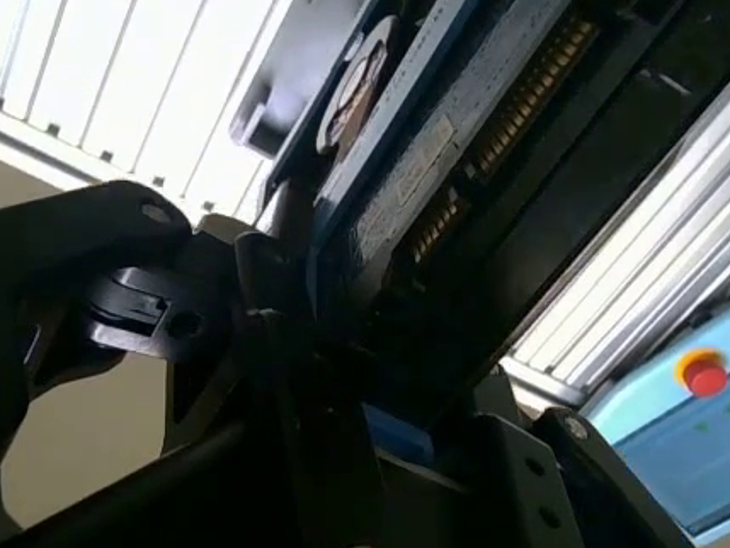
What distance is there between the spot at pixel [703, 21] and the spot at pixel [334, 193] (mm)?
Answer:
About 70 mm.
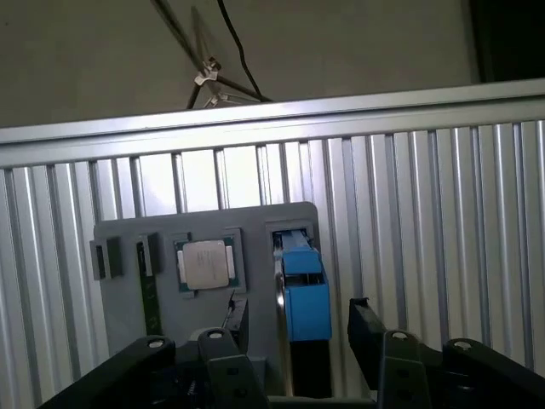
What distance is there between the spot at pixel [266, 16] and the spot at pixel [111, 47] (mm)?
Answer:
About 528 mm.
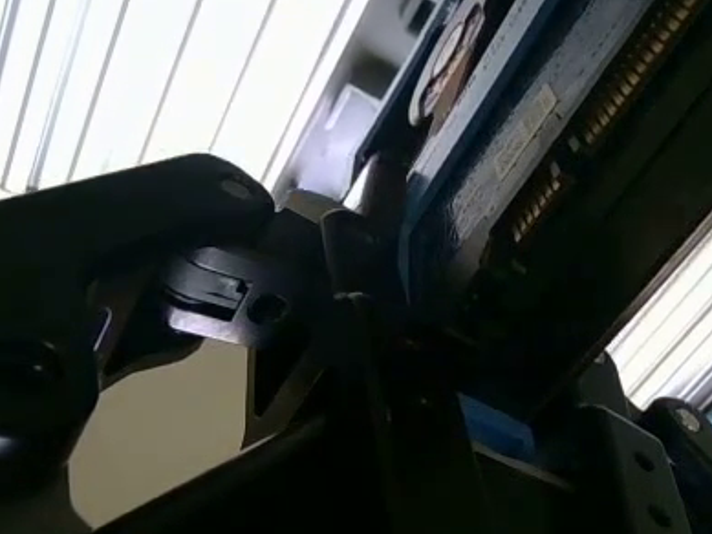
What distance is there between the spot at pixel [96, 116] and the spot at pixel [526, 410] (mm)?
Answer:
About 465 mm.
